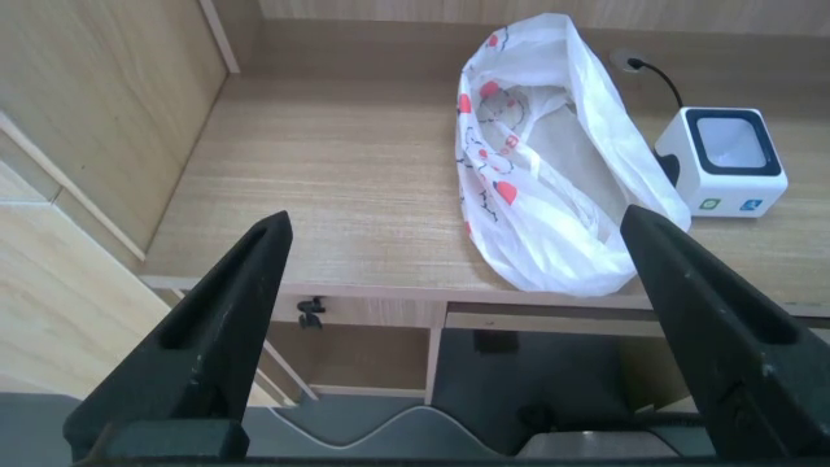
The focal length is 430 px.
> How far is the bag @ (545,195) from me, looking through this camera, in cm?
Seen from the camera, the bag @ (545,195) lies at a depth of 38.2 cm.
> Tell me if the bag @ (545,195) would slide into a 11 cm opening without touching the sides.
no
